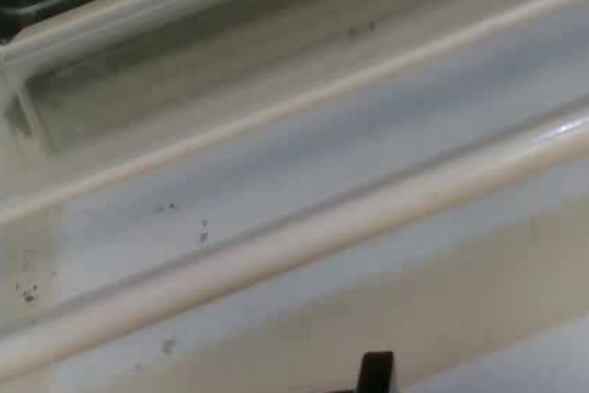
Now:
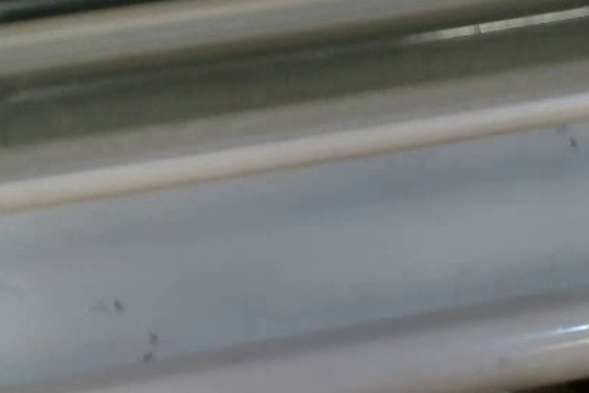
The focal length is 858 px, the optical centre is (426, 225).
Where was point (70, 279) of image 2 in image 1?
[133, 196]
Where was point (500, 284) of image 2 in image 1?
[448, 131]
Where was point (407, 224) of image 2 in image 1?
[372, 103]
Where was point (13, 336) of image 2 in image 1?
[103, 243]
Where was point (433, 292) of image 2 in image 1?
[400, 147]
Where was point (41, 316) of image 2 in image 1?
[120, 225]
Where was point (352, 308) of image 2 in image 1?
[343, 171]
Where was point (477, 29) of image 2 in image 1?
out of view
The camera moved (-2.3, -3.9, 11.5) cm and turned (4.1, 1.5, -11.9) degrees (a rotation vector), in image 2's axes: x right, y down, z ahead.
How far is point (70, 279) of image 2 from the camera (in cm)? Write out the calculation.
Match in image 1: (133, 196)
Lens distortion: small
Corrected for the turn = (133, 196) rotated by (-4.1, -1.5, 11.9) degrees = (115, 194)
Parallax in y = 194 − 279 = -85 px
Pixels from centre = 194 − 225 = -31 px
Depth = (focal length × move down − pixels from centre × move ahead) ÷ parallax = (858 × (-3.9) − (-31) × 11.5) ÷ (-85) = (-3346.2 − (-356.5)) ÷ (-85) = -2989.7 ÷ (-85) = 35.2 cm
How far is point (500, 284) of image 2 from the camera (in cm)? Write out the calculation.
Match in image 1: (448, 131)
Lens distortion: small
Corrected for the turn = (448, 131) rotated by (-4.1, -1.5, 11.9) degrees = (438, 197)
Parallax in y = 197 − 284 = -87 px
Pixels from centre = 197 − 225 = -28 px
Depth = (focal length × move down − pixels from centre × move ahead) ÷ parallax = (858 × (-3.9) − (-28) × 11.5) ÷ (-87) = (-3346.2 − (-322)) ÷ (-87) = -3024.2 ÷ (-87) = 34.8 cm
